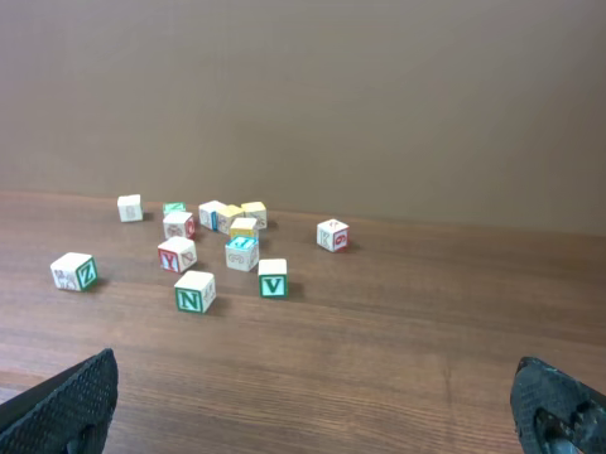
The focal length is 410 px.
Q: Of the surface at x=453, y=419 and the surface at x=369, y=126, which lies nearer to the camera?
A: the surface at x=453, y=419
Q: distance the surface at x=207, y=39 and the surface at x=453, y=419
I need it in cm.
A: 54.1 cm
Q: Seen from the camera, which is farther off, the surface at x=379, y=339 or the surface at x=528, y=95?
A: the surface at x=528, y=95
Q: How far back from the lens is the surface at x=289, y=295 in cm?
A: 44.6 cm
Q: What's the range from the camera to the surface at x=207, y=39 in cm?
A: 56.7 cm
